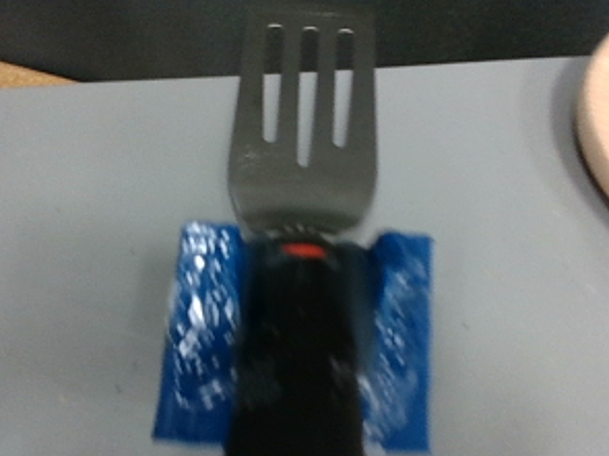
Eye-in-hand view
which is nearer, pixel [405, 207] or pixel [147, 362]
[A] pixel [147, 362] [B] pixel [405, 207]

A

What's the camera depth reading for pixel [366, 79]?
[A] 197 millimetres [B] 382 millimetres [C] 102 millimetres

A

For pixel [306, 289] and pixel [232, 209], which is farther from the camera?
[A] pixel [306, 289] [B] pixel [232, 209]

B

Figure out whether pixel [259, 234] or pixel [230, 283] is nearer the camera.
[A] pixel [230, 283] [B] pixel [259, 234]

A

